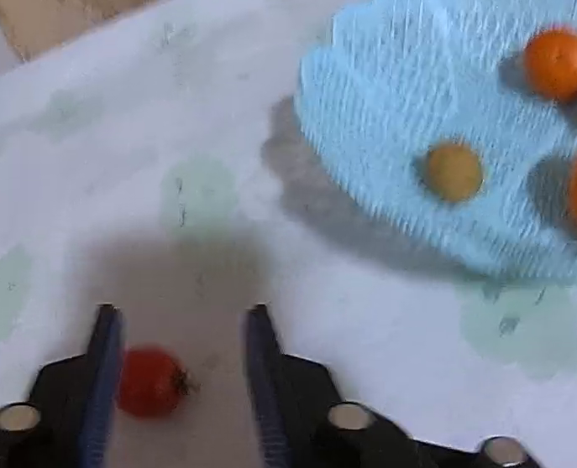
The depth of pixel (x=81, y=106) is 38.1 cm.
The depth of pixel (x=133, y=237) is 26.2 cm.
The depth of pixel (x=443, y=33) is 26.6 cm.
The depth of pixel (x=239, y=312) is 21.4 cm.
